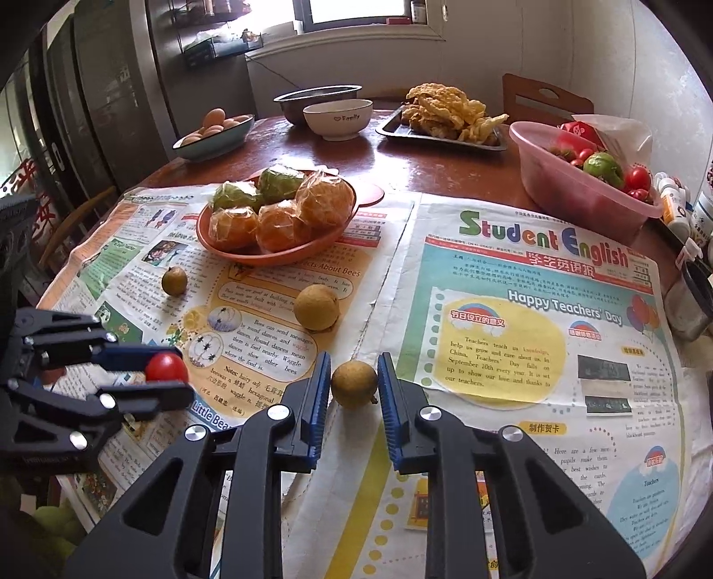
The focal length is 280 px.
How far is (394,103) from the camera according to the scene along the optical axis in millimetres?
1011

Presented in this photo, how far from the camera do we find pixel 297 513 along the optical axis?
95mm

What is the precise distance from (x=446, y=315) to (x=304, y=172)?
0.665 ft

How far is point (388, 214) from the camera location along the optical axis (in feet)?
0.762

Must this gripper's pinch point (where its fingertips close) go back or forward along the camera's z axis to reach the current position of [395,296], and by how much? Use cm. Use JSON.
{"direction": "forward", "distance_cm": 4.5}

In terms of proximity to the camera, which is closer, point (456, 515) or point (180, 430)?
point (456, 515)

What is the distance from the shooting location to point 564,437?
0.100 m

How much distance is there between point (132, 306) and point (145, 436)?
0.131 m

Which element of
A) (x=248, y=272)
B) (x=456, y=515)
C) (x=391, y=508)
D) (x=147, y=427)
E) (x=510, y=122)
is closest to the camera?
(x=456, y=515)

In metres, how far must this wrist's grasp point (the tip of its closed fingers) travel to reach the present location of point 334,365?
0.021

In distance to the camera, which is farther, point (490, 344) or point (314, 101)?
point (314, 101)

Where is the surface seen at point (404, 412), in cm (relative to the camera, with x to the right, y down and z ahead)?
(1.7, 3.8, 8.2)

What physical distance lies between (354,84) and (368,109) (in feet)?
2.952

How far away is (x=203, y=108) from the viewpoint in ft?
2.489

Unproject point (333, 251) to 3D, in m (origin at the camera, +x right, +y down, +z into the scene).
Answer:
(-0.016, -0.033, 0.210)

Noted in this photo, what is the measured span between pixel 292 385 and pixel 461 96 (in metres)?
0.475

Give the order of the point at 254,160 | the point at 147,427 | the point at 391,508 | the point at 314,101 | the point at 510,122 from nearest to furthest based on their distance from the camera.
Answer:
1. the point at 391,508
2. the point at 147,427
3. the point at 254,160
4. the point at 314,101
5. the point at 510,122

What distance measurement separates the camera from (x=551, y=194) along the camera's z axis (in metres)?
0.204

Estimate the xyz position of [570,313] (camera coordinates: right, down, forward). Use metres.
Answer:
(0.154, 0.014, 0.149)

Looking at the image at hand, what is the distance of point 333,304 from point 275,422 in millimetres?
85

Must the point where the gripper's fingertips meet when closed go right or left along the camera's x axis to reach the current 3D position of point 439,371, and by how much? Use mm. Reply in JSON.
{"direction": "right", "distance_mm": 45}

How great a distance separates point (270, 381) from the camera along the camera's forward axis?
5.62 inches

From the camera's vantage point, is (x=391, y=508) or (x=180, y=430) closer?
(x=391, y=508)

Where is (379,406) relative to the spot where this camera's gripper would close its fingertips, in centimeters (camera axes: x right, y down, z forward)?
(1.2, 2.0, 0.0)

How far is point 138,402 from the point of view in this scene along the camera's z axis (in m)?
0.093

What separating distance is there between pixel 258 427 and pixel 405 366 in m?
0.091

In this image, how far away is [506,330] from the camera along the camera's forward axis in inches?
5.88
